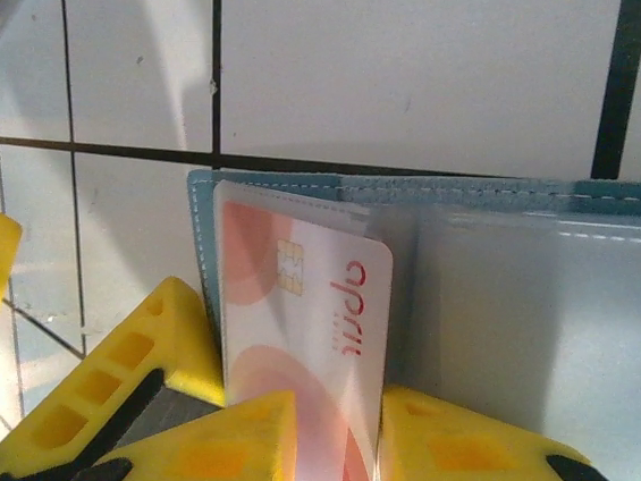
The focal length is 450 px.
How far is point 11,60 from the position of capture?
8.89 inches

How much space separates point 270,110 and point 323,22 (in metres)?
0.026

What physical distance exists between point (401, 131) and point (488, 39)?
2.3 centimetres

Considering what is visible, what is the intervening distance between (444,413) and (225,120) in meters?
0.096

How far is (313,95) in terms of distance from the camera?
0.108 metres

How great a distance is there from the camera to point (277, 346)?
96 mm

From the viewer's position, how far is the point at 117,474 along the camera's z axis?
2.36 inches

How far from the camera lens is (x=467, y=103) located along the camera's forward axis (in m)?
0.084

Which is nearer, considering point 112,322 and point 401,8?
point 401,8

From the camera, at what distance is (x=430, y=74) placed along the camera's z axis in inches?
3.49

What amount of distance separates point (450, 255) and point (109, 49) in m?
0.150

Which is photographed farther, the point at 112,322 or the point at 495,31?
the point at 112,322

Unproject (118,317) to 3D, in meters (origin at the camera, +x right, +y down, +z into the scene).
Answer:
(-0.084, 0.032, 0.187)

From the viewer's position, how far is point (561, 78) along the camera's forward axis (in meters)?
0.074

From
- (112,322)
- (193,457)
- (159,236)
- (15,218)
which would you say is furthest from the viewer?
(15,218)

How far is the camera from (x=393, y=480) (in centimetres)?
6.9

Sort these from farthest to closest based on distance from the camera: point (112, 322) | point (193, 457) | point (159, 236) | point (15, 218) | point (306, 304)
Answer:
point (15, 218)
point (112, 322)
point (159, 236)
point (306, 304)
point (193, 457)

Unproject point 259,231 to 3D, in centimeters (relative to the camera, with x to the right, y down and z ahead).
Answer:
(-1.3, -0.2, 9.6)

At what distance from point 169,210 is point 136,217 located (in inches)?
0.88

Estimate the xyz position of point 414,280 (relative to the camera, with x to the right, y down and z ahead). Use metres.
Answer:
(0.019, 0.008, 0.089)

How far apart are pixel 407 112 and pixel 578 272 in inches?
1.76

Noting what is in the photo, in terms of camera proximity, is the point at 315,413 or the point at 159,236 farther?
the point at 159,236

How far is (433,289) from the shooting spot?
0.087 m
